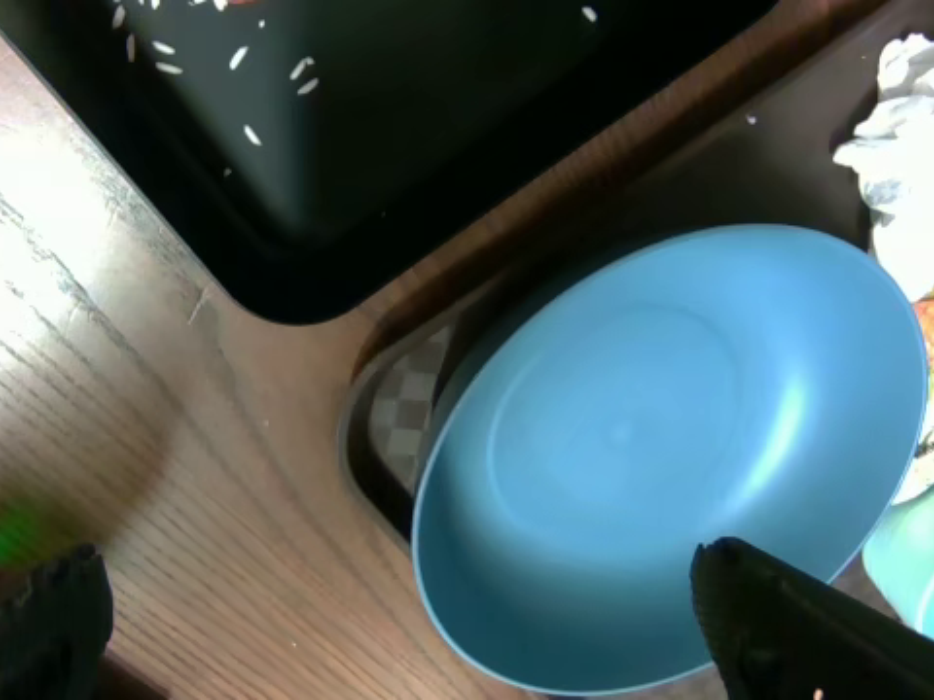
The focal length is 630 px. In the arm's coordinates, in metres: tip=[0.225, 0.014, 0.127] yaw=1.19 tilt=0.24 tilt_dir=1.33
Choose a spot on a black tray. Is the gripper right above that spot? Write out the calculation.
Black tray: pixel (308, 222)
Spot straight below the gripper: (316, 331)
Offset right in the image ≈ 0.003 m
Offset up in the image ≈ 0.024 m
Image right, in the arm's axes = (cos(yaw), sin(yaw)) = (cos(1.19), sin(1.19)) = (0.372, 0.928)
Image up, in the arm's axes = (-sin(yaw), cos(yaw)) = (-0.928, 0.372)
Move = offset right × image right + offset up × image up = 0.003 × (0.372, 0.928) + 0.024 × (-0.928, 0.372) = (-0.021, 0.012) m
Goal = tip + move = (0.225, 0.014) + (-0.021, 0.012) = (0.204, 0.026) m
Length of the move = √((-0.021)² + 0.012²) = 0.024 m
Lined up (within 0.02 m)? 0.024 ≥ 0.02, so no
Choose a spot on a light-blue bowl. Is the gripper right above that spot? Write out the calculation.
Light-blue bowl: pixel (689, 411)
Spot straight below the gripper: (316, 331)
Offset right in the image ≈ 0.161 m
Offset up in the image ≈ -0.063 m
Image right, in the arm's axes = (cos(yaw), sin(yaw)) = (cos(1.19), sin(1.19)) = (0.372, 0.928)
Image up, in the arm's axes = (-sin(yaw), cos(yaw)) = (-0.928, 0.372)
Move = offset right × image right + offset up × image up = 0.161 × (0.372, 0.928) + (-0.063) × (-0.928, 0.372) = (0.118, 0.126) m
Goal = tip + move = (0.225, 0.014) + (0.118, 0.126) = (0.343, 0.140) m
Length of the move = √(0.118² + 0.126²) = 0.173 m
Lined up (within 0.02 m)? 0.173 ≥ 0.02, so no
